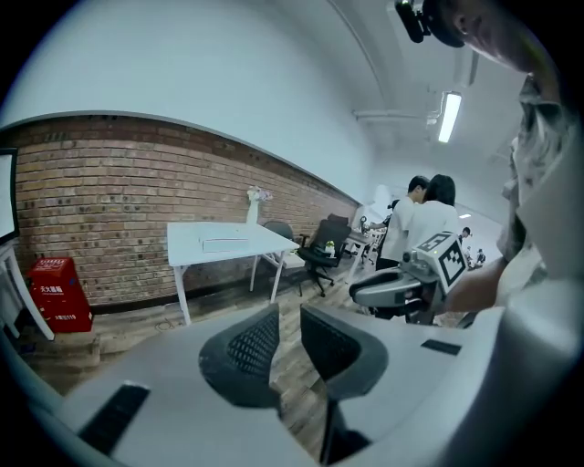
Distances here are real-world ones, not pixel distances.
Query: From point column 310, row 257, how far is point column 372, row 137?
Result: 3.36 m
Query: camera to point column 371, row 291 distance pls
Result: 0.18 m
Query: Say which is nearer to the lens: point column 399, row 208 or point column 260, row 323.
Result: point column 260, row 323
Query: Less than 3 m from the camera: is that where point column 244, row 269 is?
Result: yes
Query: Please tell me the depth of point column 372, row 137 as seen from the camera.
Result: 2.71 m
